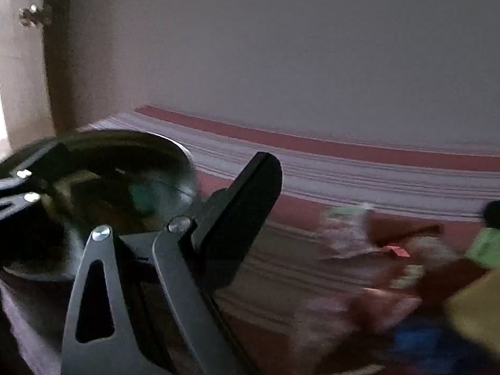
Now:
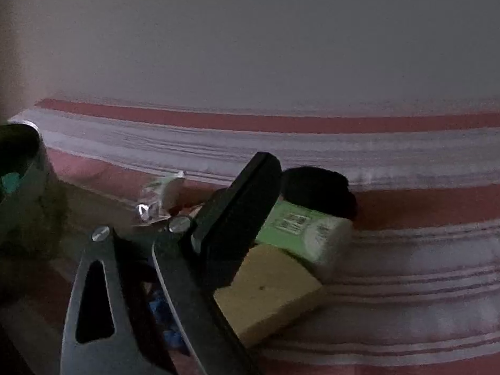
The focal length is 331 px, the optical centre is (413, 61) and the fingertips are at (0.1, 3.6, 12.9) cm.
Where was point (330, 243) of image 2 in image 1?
out of view
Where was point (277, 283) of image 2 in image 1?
out of view
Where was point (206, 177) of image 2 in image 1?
[390, 209]
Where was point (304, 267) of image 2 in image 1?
out of view
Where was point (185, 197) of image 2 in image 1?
[379, 229]
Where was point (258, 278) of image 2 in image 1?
out of view
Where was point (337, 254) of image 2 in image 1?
out of view
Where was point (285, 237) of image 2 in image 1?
out of view
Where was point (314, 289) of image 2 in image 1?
out of view
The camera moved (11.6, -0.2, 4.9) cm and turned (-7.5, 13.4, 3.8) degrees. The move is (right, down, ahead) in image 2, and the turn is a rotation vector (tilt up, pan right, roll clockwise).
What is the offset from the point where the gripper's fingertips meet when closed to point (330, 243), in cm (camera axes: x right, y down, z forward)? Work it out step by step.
Same point in image 1: out of view, so can't triangulate
Depth: about 18.4 cm
Right of the camera: about -5.3 cm
Down from the camera: about 11.7 cm
Offset = (right, down, depth) - fingertips = (-5.3, 11.7, 18.4) - (0.1, 3.6, 12.9) = (-5.4, 8.1, 5.5) cm
Between the fingers? no
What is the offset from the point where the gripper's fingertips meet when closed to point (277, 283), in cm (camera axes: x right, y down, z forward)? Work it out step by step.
Same point in image 1: out of view, so can't triangulate
Depth: about 13.8 cm
Right of the camera: about -7.4 cm
Down from the camera: about 12.1 cm
Offset = (right, down, depth) - fingertips = (-7.4, 12.1, 13.8) - (0.1, 3.6, 12.9) = (-7.5, 8.5, 0.9) cm
Between the fingers? no
